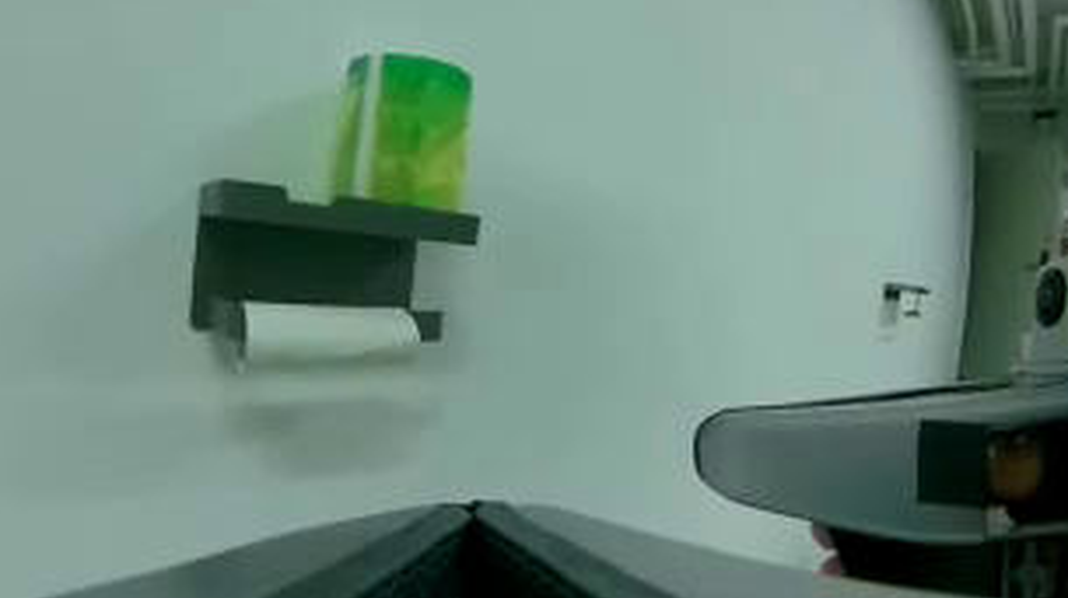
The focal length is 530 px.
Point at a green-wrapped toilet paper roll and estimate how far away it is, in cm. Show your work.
Position in the image: (400, 120)
Edges: (394, 199), (412, 57)
Size in the image = √((412 − 394)² + (199 − 57)²) = 143 px
True size ≈ 9.0 cm
Distance = focal length × true size ÷ size in the image = 530 × 9.0 ÷ 143 = 33.4 cm
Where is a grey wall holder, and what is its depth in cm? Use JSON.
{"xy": [260, 243], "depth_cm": 35.7}
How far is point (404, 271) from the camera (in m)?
0.425
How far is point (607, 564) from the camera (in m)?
0.077
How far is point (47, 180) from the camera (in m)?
0.274
